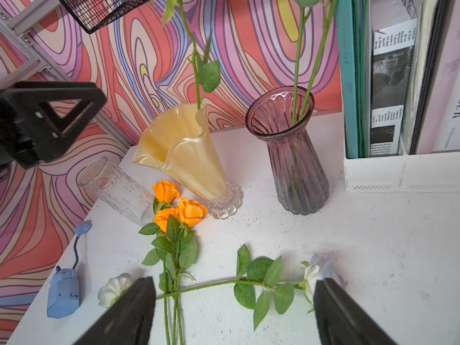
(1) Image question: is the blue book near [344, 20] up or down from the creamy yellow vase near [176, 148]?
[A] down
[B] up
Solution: B
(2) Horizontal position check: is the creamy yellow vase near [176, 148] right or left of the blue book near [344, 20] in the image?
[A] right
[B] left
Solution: B
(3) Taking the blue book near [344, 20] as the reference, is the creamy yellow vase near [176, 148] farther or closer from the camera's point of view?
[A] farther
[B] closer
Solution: A
